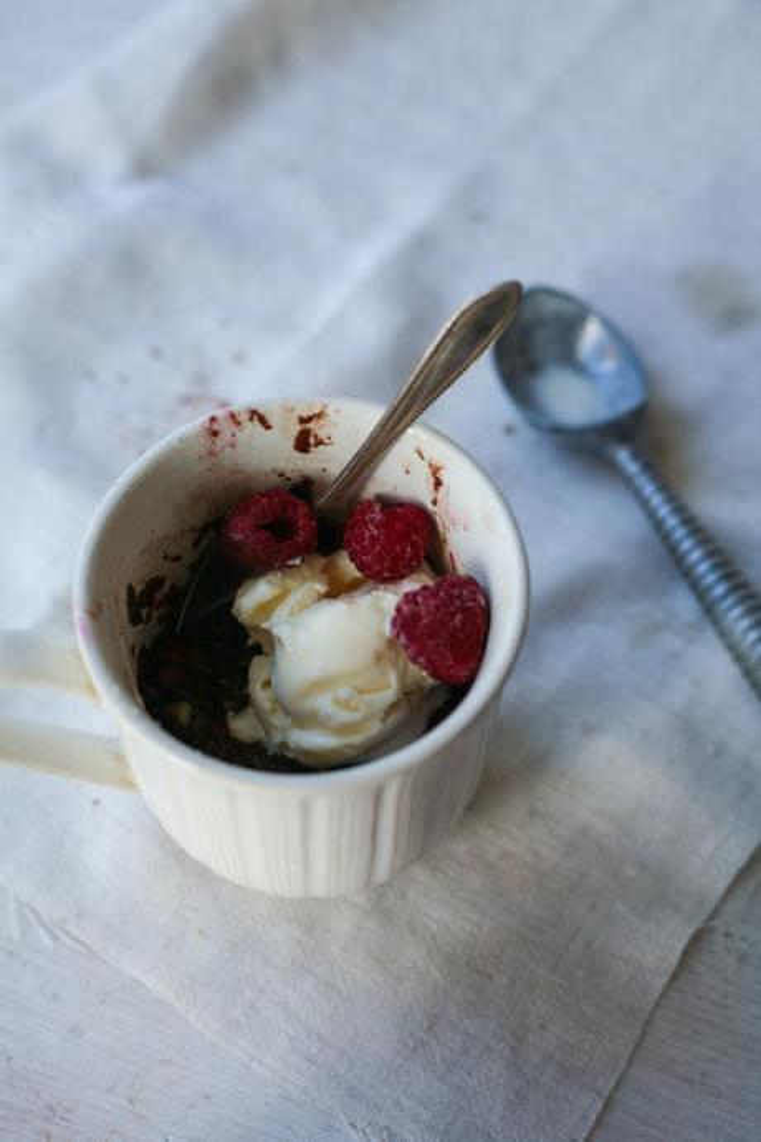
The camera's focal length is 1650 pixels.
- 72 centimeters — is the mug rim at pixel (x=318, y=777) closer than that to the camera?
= Yes
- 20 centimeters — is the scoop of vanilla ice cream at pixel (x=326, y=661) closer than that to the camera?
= No
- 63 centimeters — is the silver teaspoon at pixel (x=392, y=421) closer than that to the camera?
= Yes
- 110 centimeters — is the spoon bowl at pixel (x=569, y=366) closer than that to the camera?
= Yes
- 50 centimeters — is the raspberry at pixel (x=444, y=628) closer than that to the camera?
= Yes
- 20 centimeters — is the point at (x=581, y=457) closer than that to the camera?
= No
